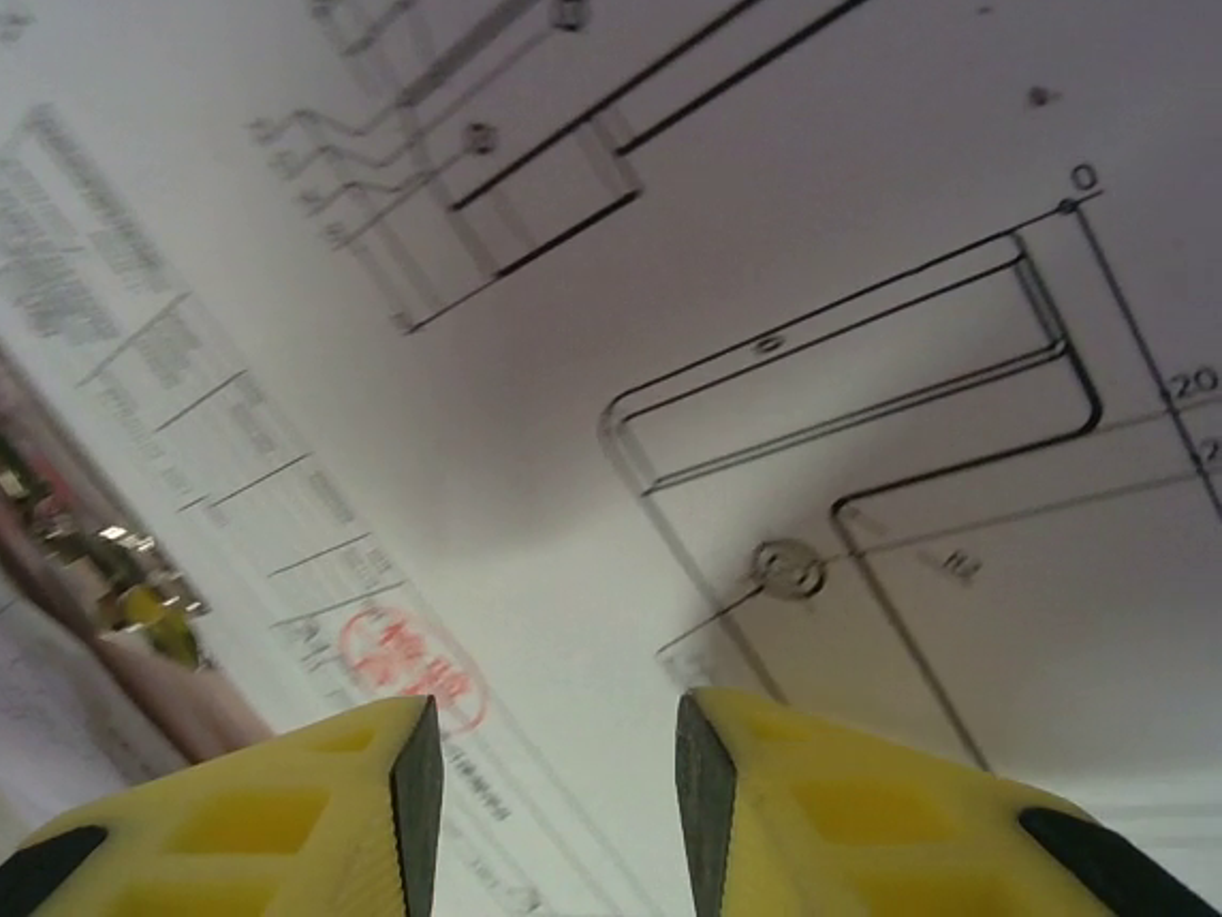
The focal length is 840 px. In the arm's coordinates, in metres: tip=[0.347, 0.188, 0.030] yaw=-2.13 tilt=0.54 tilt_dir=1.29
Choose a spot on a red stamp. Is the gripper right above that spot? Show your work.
Red stamp: at (406, 665)
Going straight down, the gripper lands at: (619, 636)
Offset right in the image ≈ -0.035 m
Offset up in the image ≈ -0.025 m
Image right, in the arm's axes = (cos(yaw), sin(yaw)) = (cos(-2.13), sin(-2.13)) = (-0.531, -0.848)
Image up, in the arm's axes = (-sin(yaw), cos(yaw)) = (0.848, -0.531)
Move = offset right × image right + offset up × image up = -0.035 × (-0.531, -0.848) + (-0.025) × (0.848, -0.531) = (-0.003, 0.043) m
New position = tip + move = (0.347, 0.188) + (-0.003, 0.043) = (0.344, 0.231) m
Length of the move = √((-0.003)² + 0.043²) = 0.043 m
Lined up (within 0.02 m)? 0.043 ≥ 0.02, so no
